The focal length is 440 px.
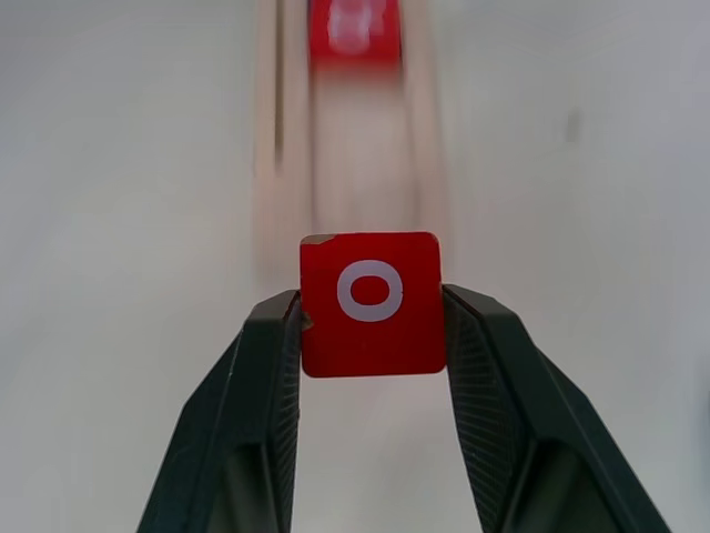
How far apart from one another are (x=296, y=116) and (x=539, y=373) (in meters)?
0.132

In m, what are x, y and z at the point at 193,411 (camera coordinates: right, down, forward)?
(-0.023, 0.021, 0.063)

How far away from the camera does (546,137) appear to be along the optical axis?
0.555ft

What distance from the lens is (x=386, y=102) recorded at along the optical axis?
0.547 ft

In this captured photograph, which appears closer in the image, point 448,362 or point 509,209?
point 448,362

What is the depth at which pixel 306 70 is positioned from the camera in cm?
16.6

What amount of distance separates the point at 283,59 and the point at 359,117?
37mm

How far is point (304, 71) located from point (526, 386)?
145 millimetres

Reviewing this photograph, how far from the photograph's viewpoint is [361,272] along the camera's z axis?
0.098 m

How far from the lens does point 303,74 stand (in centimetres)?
16.6

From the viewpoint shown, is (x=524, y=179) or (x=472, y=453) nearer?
(x=472, y=453)

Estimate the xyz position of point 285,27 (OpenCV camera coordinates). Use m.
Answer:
(-0.025, -0.092, 0.168)

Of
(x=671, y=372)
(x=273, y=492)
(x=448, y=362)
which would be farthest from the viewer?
(x=671, y=372)

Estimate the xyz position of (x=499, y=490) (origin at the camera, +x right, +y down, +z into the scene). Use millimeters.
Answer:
(23, 34, 67)

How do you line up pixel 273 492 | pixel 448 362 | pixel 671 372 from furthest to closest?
pixel 671 372 > pixel 448 362 > pixel 273 492

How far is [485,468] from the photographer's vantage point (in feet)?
0.236

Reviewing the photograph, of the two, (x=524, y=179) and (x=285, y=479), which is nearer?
(x=285, y=479)

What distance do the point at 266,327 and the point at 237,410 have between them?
1.8 centimetres

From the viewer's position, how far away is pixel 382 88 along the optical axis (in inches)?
6.60

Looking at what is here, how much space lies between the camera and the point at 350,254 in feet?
0.327

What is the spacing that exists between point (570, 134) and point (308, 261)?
130 mm

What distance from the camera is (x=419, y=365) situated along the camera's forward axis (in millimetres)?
96

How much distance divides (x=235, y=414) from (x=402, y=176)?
120 millimetres
